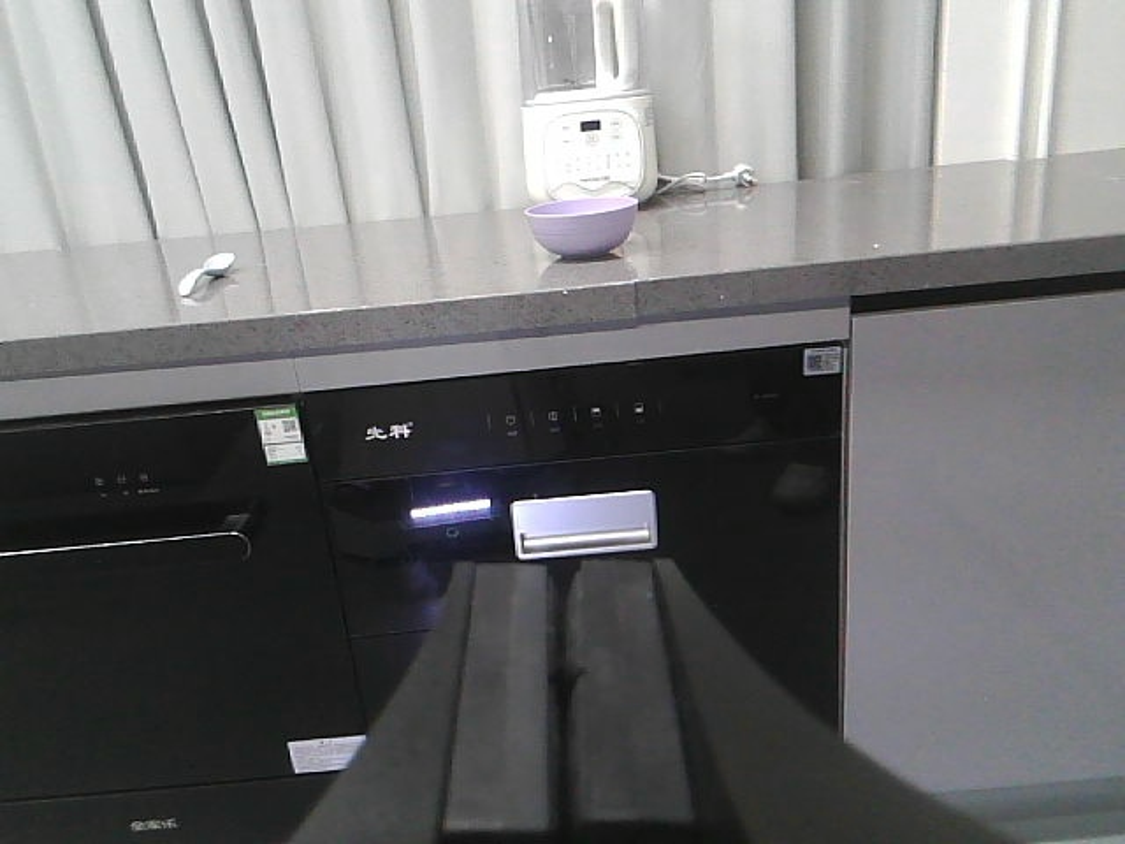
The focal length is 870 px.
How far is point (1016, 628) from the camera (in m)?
1.062
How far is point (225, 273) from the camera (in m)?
1.164
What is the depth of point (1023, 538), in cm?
102.1
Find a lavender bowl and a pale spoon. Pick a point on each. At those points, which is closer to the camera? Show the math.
Lavender bowl: pixel (582, 225), depth ≈ 98.5 cm
Pale spoon: pixel (203, 271), depth ≈ 108.9 cm
Depths: 98.5 < 108.9
Closer: lavender bowl
